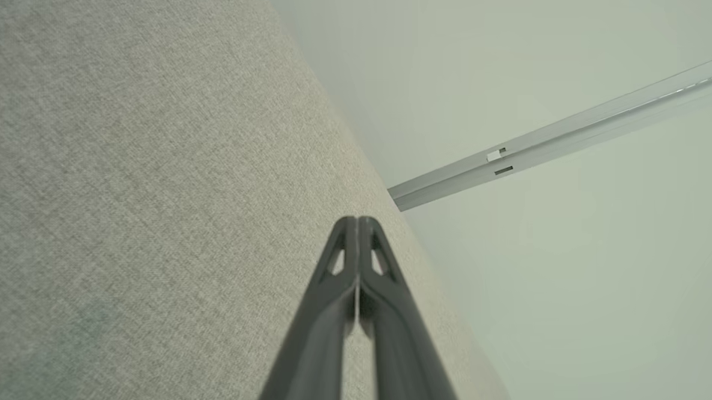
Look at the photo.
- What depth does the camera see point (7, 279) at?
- About 11.1 cm
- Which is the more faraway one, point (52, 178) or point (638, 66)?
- Point (638, 66)
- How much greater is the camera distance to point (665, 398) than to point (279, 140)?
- About 74.3 cm
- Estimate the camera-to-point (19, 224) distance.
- About 11.8 cm
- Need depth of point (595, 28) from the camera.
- About 58.5 cm
